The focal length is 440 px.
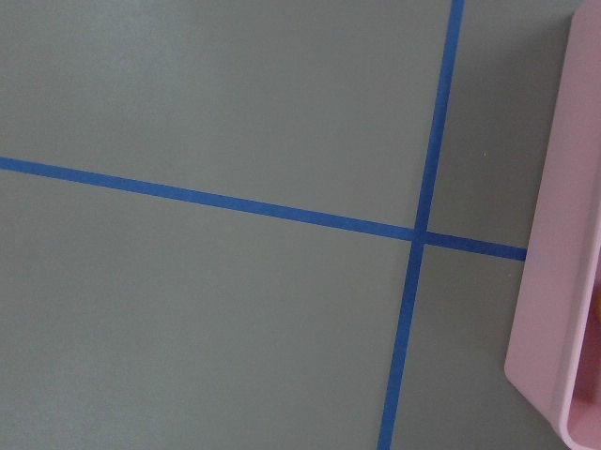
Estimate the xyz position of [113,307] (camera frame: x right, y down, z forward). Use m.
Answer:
(-0.151, 0.065, 0.351)

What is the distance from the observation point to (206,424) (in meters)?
0.342

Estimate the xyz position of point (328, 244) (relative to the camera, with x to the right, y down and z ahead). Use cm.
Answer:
(2.1, 1.3, 34.4)

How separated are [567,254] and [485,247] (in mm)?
75

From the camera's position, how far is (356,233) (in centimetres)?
34.4

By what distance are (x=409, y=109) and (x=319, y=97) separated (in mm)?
72

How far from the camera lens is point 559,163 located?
0.307 m

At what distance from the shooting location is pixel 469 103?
13.53 inches

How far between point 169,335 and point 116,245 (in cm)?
8.4

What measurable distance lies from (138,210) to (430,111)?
0.809ft

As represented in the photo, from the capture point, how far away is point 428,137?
0.344 meters

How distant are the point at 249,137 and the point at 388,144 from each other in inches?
4.37

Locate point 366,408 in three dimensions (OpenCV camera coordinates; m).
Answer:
(0.051, 0.139, 0.336)

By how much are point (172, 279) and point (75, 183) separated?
0.113 meters

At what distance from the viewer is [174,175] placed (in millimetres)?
354

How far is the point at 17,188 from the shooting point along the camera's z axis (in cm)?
36.0

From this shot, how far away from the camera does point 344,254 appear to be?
0.343 meters

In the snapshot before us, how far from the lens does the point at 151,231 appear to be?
0.352m
